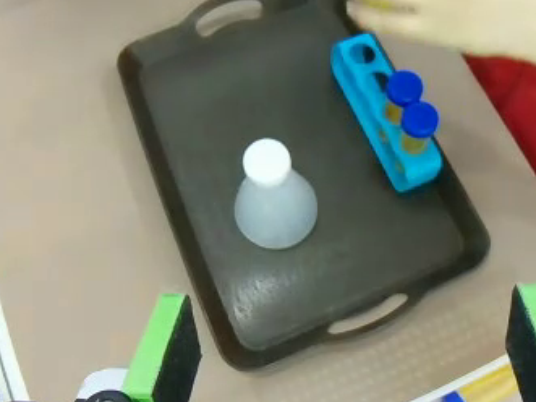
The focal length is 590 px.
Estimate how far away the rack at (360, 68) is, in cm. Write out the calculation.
Real size ≈ 17.4 cm
Opposite edges: (347, 39), (424, 184)
Size in pixels = √((424 − 347)² + (184 − 39)²) = 164 px
Depth = focal length × real size ÷ size in pixels = 590 × 17.4 ÷ 164 = 62.6 cm
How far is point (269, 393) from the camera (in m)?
0.52
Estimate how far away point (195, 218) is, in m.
0.59
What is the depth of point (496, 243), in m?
0.60
